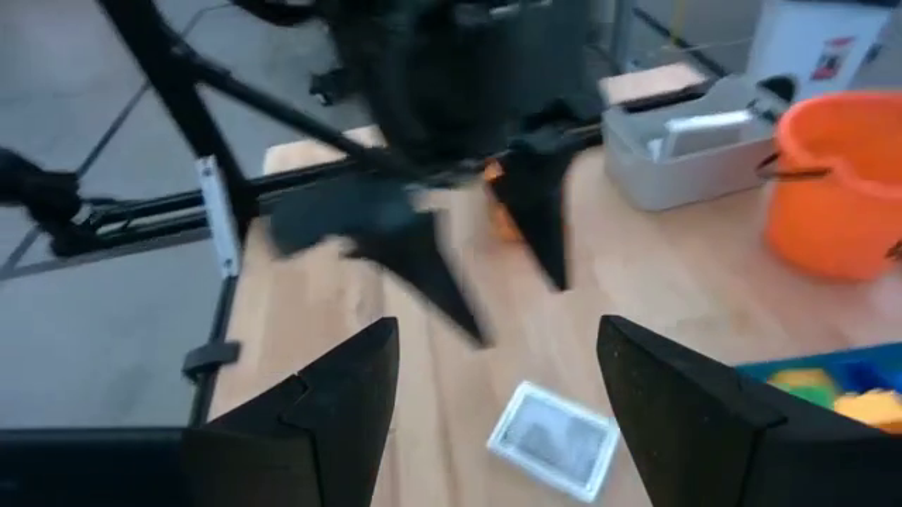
What do the fingertips have to move, sideways, up/down and forward/back, to reach the box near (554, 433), in cm? Return JSON. Count right and down and forward as positive. -> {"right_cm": 7.2, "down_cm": 21.0, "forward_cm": 20.2}
